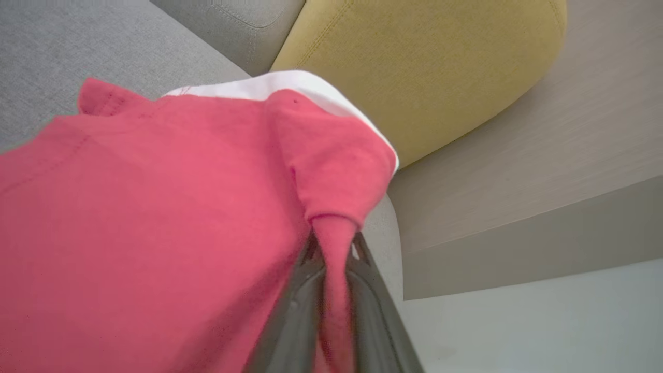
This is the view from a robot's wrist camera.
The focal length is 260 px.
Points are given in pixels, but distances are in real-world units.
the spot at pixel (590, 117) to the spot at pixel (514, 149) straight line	0.095 m
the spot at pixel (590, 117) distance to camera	0.323 m
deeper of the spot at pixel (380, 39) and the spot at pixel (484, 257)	The spot at pixel (484, 257)
